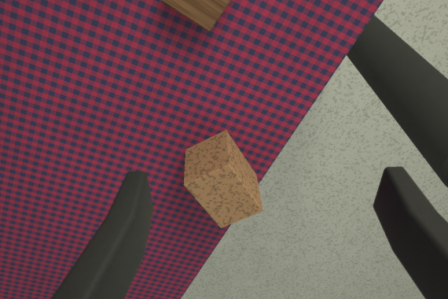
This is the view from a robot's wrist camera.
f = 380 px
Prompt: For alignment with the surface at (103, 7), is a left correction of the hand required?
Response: Yes

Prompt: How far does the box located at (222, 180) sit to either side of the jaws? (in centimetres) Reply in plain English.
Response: To be in line with the box located at (222, 180), the fingertips should slide 1.4 cm left.

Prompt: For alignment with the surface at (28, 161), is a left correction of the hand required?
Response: Yes

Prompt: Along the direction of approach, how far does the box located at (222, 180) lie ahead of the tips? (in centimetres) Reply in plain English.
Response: To be level with the box located at (222, 180), the gripper must still advance 20.5 cm.

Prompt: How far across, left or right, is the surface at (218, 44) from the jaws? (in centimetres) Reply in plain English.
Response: To line the gripper up with the surface at (218, 44), it needs to move 1.6 cm left.

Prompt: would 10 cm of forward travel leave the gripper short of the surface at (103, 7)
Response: Yes

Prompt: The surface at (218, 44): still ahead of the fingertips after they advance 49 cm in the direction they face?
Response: No

